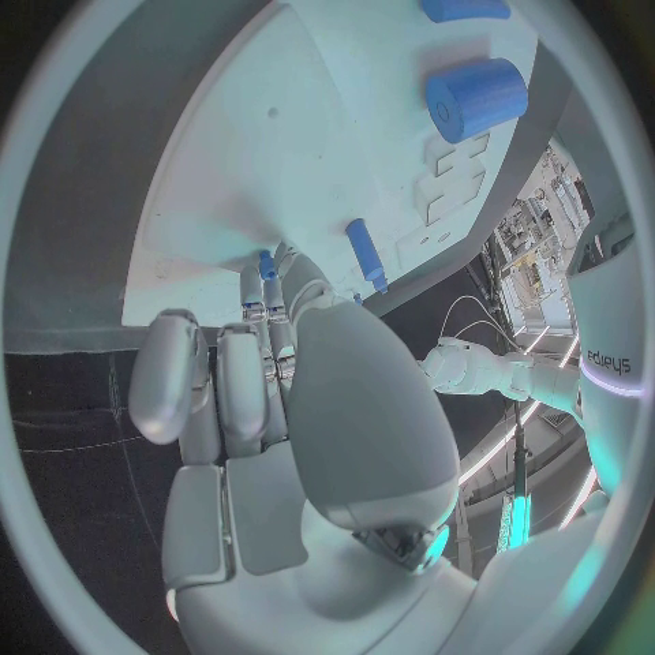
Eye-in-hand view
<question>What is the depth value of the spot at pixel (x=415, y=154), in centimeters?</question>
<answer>About 10.3 centimeters from the camera.</answer>
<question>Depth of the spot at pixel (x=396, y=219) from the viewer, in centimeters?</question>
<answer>Close to 16.7 centimeters.</answer>
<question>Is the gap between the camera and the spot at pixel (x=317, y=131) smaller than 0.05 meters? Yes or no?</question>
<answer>no</answer>
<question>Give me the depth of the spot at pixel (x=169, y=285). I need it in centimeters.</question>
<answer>Approximately 12.1 centimeters.</answer>
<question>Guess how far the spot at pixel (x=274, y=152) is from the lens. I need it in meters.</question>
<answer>That's 0.074 meters.</answer>
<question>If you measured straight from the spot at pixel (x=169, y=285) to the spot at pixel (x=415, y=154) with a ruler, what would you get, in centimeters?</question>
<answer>Best guess: 21.0 centimeters.</answer>
